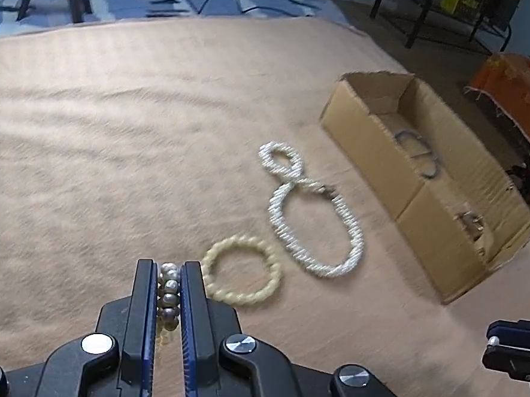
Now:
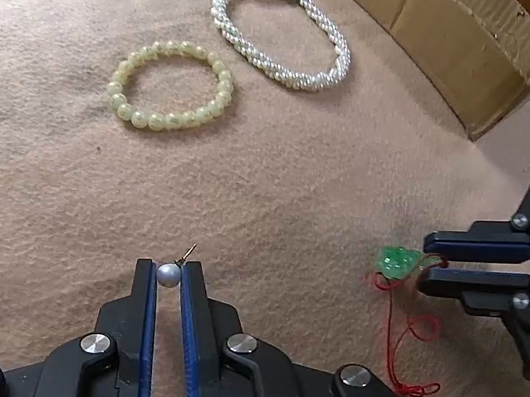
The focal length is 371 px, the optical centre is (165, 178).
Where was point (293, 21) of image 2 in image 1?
[326, 217]
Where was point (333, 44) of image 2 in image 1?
[352, 237]
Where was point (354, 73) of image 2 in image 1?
[362, 261]
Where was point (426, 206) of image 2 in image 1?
[397, 357]
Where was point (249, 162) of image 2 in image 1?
[285, 328]
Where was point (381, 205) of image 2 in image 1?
[365, 357]
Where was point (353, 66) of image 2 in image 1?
[363, 255]
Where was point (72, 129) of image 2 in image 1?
hidden
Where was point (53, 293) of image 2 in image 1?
out of view
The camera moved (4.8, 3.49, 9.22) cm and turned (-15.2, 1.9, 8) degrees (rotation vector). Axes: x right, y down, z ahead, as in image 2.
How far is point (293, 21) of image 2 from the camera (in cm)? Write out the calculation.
Match in image 1: (326, 217)
Lens distortion: too large to triangulate
Depth by eye ~ 21.5 cm
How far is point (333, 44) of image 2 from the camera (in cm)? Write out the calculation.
Match in image 1: (352, 237)
Lens distortion: too large to triangulate
Depth by eye ~ 20.8 cm
